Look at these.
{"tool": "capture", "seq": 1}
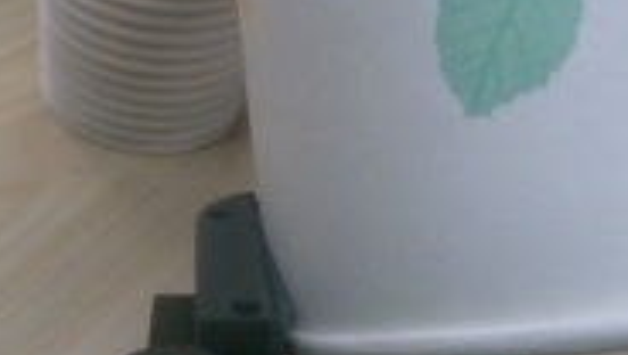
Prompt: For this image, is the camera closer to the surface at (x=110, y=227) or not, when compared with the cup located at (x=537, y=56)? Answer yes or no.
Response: no

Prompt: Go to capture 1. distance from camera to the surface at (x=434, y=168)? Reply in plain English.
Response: The estimated depth of the surface at (x=434, y=168) from the camera is 3.0 inches.

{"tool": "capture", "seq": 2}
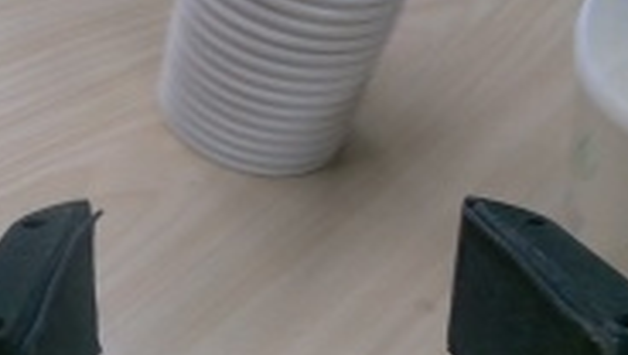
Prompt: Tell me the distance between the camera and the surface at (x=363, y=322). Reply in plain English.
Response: Along the camera's viewing axis, the surface at (x=363, y=322) is 9.1 inches out.

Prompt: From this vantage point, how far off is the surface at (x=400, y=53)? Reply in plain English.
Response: The depth of the surface at (x=400, y=53) is 13.9 inches.

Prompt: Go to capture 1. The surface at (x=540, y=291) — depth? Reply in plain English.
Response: The distance from the camera to the surface at (x=540, y=291) is 2.8 inches.

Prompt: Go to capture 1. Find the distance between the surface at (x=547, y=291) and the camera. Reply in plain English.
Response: Measured from the camera, the surface at (x=547, y=291) is 2.8 inches away.

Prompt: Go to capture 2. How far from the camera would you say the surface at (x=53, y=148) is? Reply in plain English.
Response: The surface at (x=53, y=148) lies at roughly 9.5 inches from the camera.

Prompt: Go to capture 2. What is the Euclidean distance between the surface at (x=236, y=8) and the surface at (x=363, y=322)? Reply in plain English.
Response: The distance separating the surface at (x=236, y=8) and the surface at (x=363, y=322) is roughly 4.0 inches.

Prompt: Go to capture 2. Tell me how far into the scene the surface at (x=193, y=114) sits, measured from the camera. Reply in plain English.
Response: The surface at (x=193, y=114) has a depth from the camera of 10.0 inches.

